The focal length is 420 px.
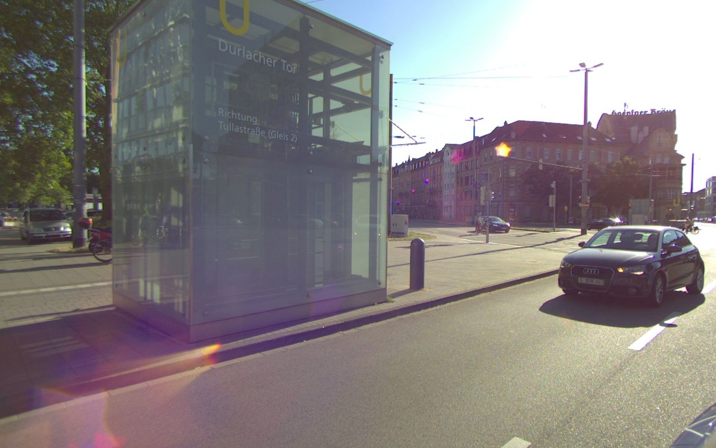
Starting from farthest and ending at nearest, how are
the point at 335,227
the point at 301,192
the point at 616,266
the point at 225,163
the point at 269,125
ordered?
1. the point at 616,266
2. the point at 335,227
3. the point at 301,192
4. the point at 269,125
5. the point at 225,163

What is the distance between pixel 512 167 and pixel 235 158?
80843 millimetres

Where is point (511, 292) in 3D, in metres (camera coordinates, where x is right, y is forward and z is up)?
(3.11, 8.39, -1.32)

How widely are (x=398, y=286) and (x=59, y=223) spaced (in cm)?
2046

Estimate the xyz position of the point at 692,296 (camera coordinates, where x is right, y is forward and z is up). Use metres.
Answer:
(6.47, 7.97, -1.35)

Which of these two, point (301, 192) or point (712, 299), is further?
point (712, 299)

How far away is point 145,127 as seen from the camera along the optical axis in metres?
5.57

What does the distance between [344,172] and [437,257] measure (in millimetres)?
9747

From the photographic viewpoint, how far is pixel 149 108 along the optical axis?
5.41 m

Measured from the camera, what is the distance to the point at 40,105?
622 inches

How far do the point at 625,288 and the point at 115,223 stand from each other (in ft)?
27.9

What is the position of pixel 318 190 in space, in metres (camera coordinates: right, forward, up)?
(-0.55, 5.93, 0.45)

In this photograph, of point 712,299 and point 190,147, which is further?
point 712,299

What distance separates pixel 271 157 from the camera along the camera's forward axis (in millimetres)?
5349

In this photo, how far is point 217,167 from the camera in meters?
4.90

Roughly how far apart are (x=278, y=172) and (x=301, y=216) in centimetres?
68

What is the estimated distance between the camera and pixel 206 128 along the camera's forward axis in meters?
4.71

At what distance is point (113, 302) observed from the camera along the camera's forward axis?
275 inches

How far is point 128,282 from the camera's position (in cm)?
893

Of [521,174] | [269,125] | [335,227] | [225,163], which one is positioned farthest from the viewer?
[521,174]

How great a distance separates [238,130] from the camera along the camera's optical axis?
5.01m

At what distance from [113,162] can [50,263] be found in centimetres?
665

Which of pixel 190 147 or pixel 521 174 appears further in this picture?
pixel 521 174
